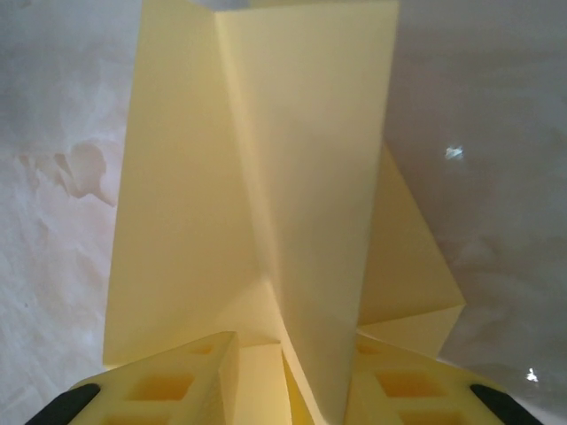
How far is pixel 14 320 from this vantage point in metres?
0.235

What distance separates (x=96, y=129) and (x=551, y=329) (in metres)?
0.163

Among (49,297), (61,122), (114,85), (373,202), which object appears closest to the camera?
(373,202)

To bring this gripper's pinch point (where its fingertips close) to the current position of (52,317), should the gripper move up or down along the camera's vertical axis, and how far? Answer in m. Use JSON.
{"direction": "down", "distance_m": 0.025}

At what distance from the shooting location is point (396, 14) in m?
0.079

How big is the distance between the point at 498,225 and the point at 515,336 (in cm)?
2.8

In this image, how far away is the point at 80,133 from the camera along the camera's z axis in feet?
0.483

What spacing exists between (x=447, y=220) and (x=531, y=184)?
0.060 feet

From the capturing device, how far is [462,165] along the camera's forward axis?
0.079 meters

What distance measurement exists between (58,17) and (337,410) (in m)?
0.170

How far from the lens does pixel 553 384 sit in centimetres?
8.0

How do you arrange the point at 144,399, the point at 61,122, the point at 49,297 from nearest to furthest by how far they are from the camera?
the point at 144,399 < the point at 61,122 < the point at 49,297

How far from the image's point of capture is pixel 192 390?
6.2 cm

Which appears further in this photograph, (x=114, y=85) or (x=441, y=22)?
(x=114, y=85)

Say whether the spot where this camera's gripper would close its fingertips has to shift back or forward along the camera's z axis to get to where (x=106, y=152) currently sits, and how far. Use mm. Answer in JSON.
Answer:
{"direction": "forward", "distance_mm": 48}

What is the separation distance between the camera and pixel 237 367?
0.303ft

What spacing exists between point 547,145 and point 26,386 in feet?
1.096

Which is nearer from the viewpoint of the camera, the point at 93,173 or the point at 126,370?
the point at 126,370

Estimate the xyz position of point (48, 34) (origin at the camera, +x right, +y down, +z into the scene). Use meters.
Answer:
(-0.097, -0.075, 0.142)

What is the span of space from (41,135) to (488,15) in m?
0.182

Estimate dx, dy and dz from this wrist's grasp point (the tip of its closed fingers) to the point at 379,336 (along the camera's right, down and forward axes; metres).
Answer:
(0.027, -0.001, 0.006)

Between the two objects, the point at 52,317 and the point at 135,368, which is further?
the point at 52,317

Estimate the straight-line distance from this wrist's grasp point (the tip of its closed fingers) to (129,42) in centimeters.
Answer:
11.4

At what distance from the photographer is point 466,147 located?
0.255 ft

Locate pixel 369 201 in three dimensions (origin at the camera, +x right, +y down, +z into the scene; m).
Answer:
(0.022, -0.004, 0.091)

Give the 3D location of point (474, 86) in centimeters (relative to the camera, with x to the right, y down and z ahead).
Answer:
(4.1, -2.8, 7.4)

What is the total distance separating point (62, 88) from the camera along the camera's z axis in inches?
5.75
